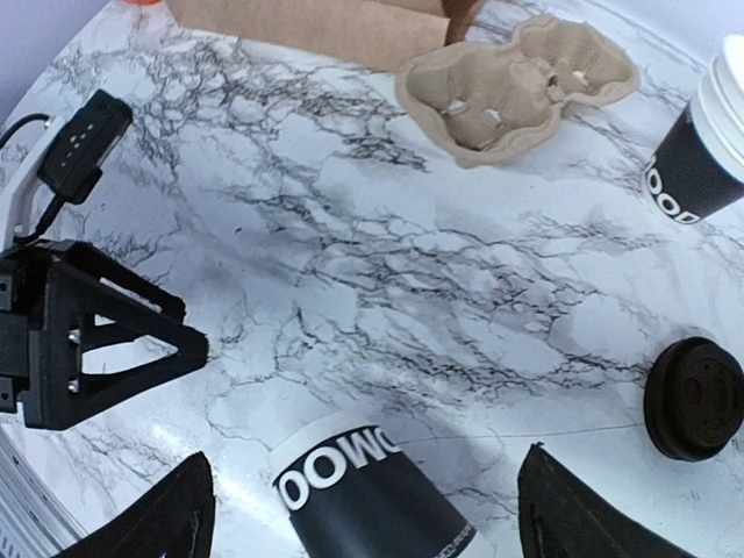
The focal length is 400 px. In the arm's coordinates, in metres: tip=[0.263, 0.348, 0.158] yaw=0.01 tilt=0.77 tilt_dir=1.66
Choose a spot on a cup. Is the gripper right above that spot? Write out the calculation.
Cup: pixel (357, 499)
Going straight down, the gripper lands at: (381, 442)
Gap right in the image ≈ -0.010 m
Gap up in the image ≈ -0.024 m
Image right, in the arm's axes = (cos(yaw), sin(yaw)) = (cos(0.01), sin(0.01)) = (1.000, 0.010)
Image up, in the arm's axes = (-sin(yaw), cos(yaw)) = (-0.010, 1.000)
Move = gap right × image right + gap up × image up = -0.010 × (1.000, 0.010) + (-0.024) × (-0.010, 1.000) = (-0.010, -0.024) m
Target = tip + move = (0.263, 0.348) + (-0.010, -0.024) = (0.253, 0.324) m
Length of the move = √((-0.010)² + (-0.024)²) = 0.026 m
Lined up (within 0.02 m)? 0.026 ≥ 0.02, so no
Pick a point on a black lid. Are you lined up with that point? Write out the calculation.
Black lid: pixel (693, 401)
Going straight down, the gripper lands at: (381, 442)
Gap right in the image ≈ 0.207 m
Gap up in the image ≈ -0.002 m
Image right, in the arm's axes = (cos(yaw), sin(yaw)) = (cos(0.01), sin(0.01)) = (1.000, 0.010)
Image up, in the arm's axes = (-sin(yaw), cos(yaw)) = (-0.010, 1.000)
Move = gap right × image right + gap up × image up = 0.207 × (1.000, 0.010) + (-0.002) × (-0.010, 1.000) = (0.207, 0.000) m
Target = tip + move = (0.263, 0.348) + (0.207, 0.000) = (0.470, 0.348) m
Length of the move = √(0.207² + 0.000²) = 0.207 m
Lined up (within 0.02 m)? 0.207 ≥ 0.02, so no
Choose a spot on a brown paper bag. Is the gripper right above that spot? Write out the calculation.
Brown paper bag: pixel (376, 34)
Going straight down, the gripper lands at: (381, 442)
Gap right in the image ≈ 0.005 m
Gap up in the image ≈ 0.293 m
Image right, in the arm's axes = (cos(yaw), sin(yaw)) = (cos(0.01), sin(0.01)) = (1.000, 0.010)
Image up, in the arm's axes = (-sin(yaw), cos(yaw)) = (-0.010, 1.000)
Move = gap right × image right + gap up × image up = 0.005 × (1.000, 0.010) + 0.293 × (-0.010, 1.000) = (0.002, 0.293) m
Target = tip + move = (0.263, 0.348) + (0.002, 0.293) = (0.265, 0.641) m
Length of the move = √(0.002² + 0.293²) = 0.293 m
Lined up (within 0.02 m)? 0.293 ≥ 0.02, so no
